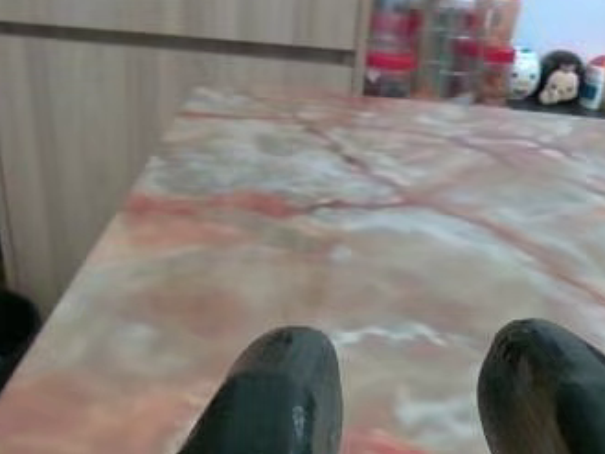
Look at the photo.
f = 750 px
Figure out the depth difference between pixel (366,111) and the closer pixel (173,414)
0.504 m
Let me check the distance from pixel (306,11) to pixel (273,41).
0.064 m
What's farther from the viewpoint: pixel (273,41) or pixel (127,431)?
pixel (273,41)
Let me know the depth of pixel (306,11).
1.094 m
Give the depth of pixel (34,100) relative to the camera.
1.164 m
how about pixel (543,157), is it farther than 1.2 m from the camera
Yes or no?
no
